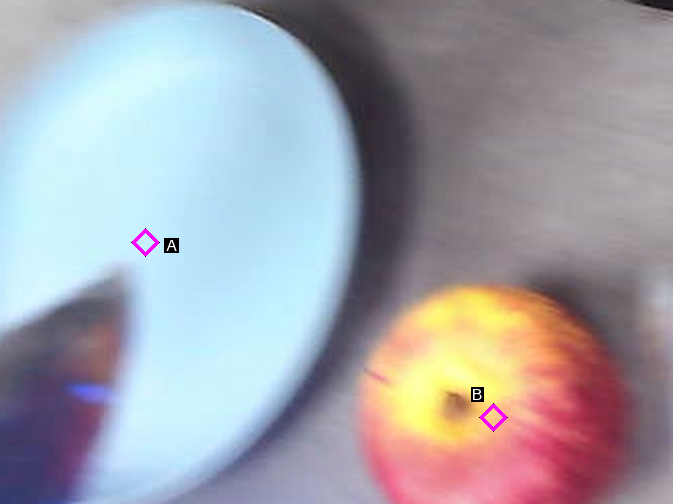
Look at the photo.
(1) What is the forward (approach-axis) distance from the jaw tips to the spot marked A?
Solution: 219 millimetres.
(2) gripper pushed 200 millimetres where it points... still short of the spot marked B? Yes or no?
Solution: No.
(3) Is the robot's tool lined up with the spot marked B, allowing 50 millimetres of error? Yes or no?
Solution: No.
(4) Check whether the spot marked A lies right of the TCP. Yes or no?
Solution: No.
